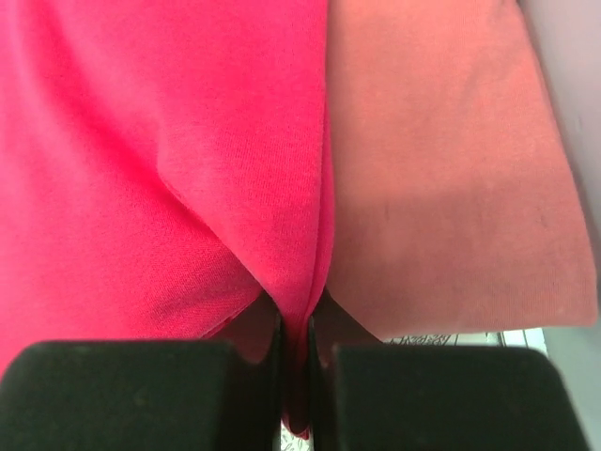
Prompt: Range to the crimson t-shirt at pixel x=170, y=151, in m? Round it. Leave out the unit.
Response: 0.14

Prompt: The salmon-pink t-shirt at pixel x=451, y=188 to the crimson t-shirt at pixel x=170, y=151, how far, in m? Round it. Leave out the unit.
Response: 0.11

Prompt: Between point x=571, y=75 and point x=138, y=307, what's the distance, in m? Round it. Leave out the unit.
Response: 0.18

